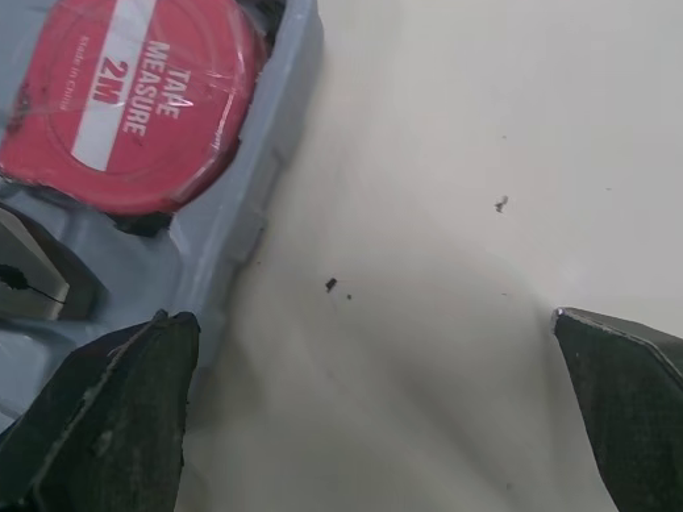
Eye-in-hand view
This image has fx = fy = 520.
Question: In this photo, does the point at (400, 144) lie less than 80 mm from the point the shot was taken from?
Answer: no

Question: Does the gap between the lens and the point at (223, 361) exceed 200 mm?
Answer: no

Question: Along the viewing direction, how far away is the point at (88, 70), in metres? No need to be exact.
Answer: 0.11 m

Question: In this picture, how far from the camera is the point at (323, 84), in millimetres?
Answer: 124 mm

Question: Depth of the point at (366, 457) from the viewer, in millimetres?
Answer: 112 mm

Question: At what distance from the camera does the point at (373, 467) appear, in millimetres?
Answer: 111 mm

